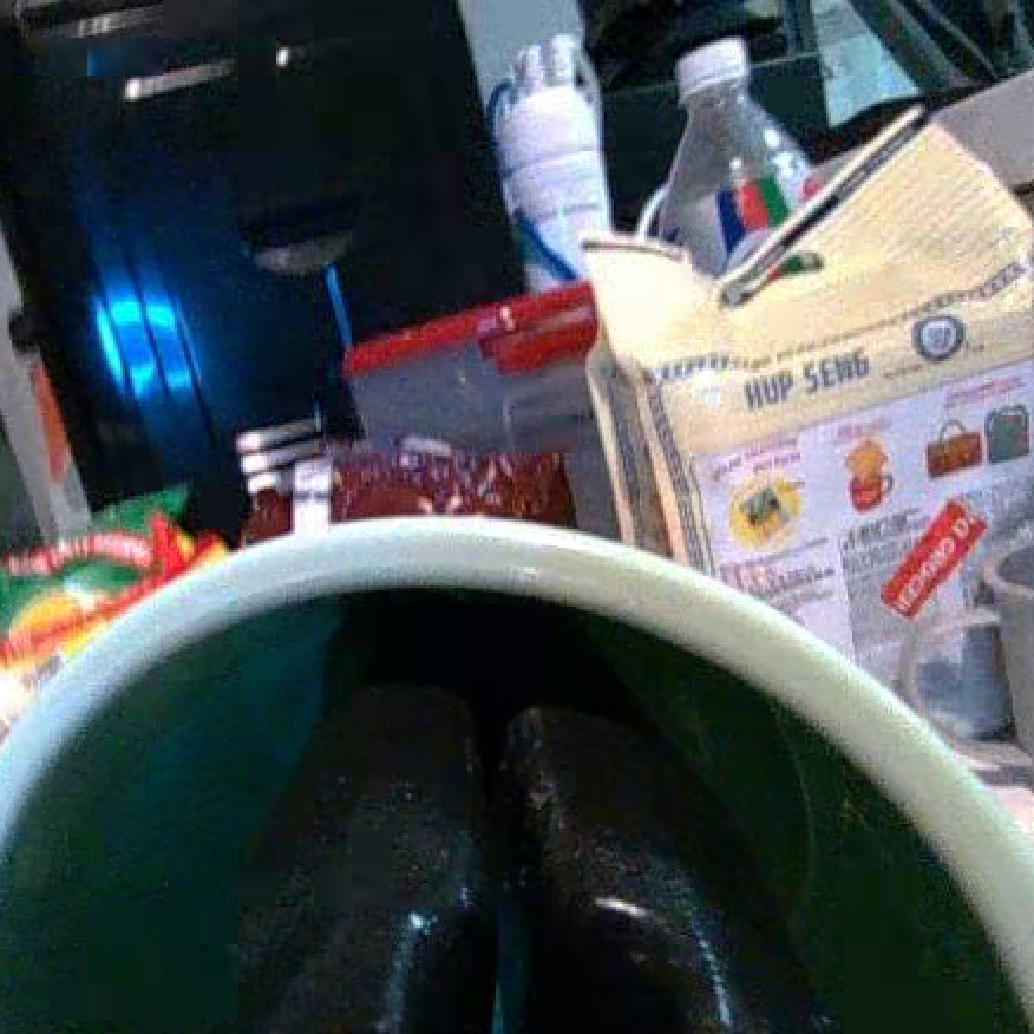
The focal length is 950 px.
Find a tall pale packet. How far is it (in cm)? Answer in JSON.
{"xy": [827, 414], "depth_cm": 33.9}
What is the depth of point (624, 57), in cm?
90.9
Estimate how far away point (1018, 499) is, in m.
0.350
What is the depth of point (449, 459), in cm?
44.1
